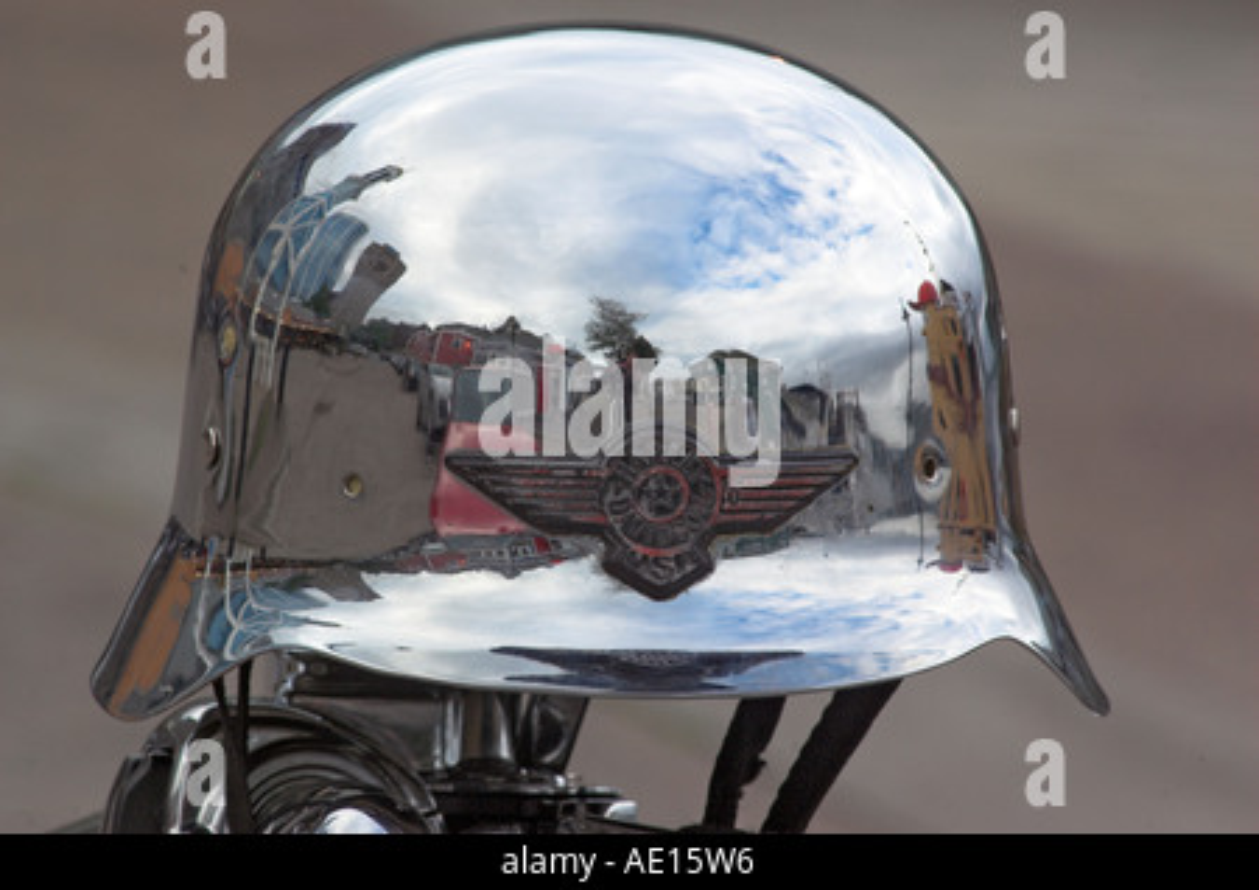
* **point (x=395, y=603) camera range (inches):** 31.7
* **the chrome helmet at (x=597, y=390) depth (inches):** 31.7
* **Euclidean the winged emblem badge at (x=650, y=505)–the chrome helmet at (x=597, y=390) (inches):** 1.3
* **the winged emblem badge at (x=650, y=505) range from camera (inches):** 31.7
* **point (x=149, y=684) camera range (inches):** 32.9
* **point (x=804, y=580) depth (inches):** 32.2
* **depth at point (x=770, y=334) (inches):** 32.2
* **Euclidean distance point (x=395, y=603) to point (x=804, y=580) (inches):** 4.4
